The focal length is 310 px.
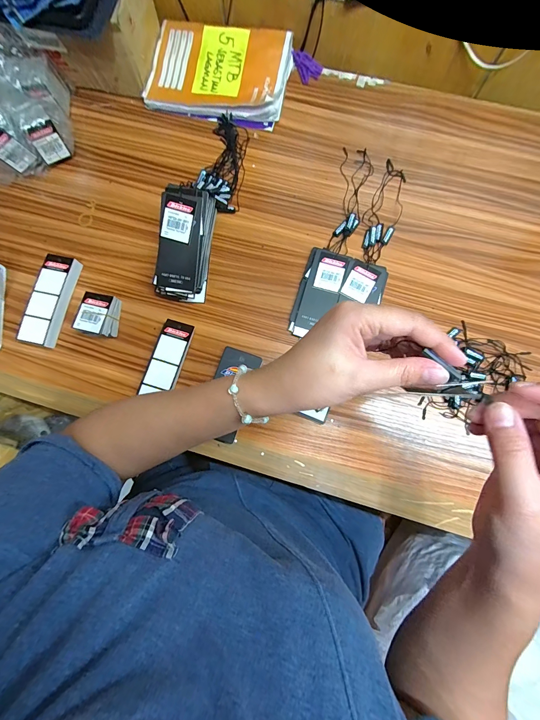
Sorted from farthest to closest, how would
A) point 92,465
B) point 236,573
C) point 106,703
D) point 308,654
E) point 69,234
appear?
point 69,234 → point 92,465 → point 236,573 → point 308,654 → point 106,703

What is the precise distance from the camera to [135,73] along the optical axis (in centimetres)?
44.9

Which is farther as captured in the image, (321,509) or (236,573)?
(321,509)

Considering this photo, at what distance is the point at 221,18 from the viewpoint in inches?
19.13

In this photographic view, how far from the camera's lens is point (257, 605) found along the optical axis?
8.52 inches

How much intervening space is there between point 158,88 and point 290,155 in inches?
9.01

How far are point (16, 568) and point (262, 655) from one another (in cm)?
15.5

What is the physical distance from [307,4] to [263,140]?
0.600 feet

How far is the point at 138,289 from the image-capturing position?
0.424m

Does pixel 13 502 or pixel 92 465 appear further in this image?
pixel 92 465

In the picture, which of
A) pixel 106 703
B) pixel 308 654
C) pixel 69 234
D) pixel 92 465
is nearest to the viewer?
pixel 106 703

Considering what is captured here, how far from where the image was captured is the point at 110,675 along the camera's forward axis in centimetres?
14.7

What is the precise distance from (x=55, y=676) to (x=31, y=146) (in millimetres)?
560

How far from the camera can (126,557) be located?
194 millimetres

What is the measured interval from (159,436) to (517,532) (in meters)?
0.249

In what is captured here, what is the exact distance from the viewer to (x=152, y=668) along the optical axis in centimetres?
15.9

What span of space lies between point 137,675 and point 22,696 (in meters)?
0.048

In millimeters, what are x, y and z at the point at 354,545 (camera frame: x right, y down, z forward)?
(122, 270, 451)

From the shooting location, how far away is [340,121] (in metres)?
0.473

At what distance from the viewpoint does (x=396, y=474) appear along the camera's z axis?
0.373 meters

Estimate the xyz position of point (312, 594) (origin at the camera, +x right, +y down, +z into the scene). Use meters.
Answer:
(0.031, 0.172, 0.227)

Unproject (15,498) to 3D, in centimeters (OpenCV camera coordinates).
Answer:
(-17.6, 9.6, 21.5)

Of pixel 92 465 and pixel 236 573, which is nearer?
pixel 236 573
